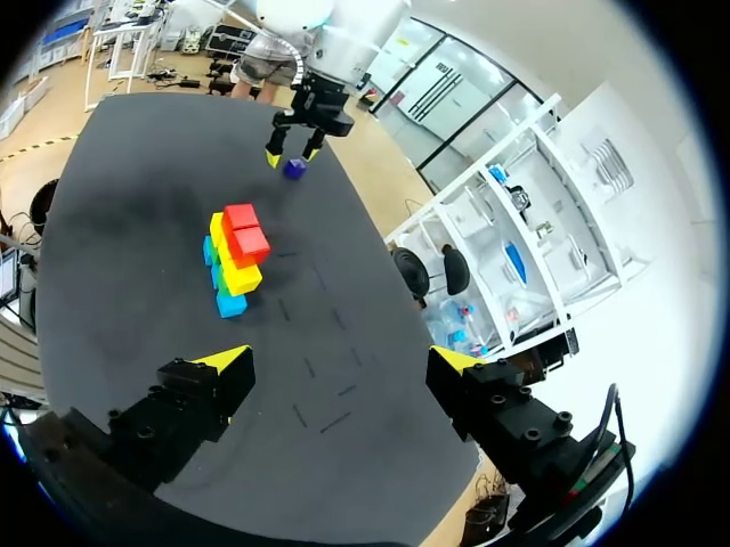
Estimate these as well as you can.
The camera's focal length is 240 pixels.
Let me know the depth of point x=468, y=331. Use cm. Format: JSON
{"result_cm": 132}

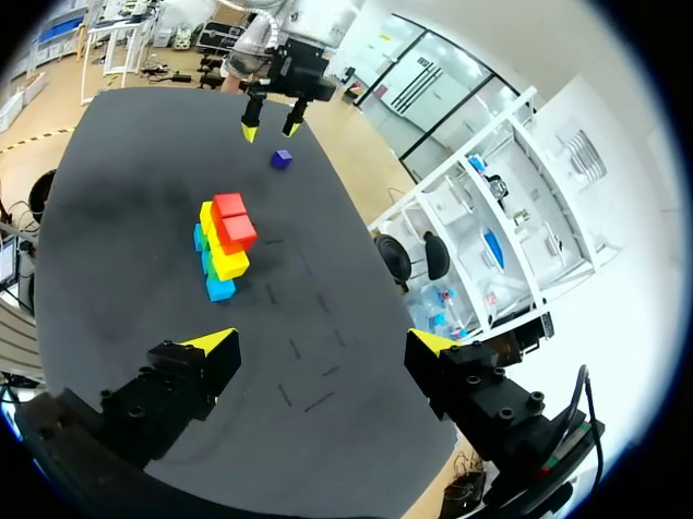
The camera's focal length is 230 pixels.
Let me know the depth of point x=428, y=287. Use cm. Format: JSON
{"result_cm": 136}

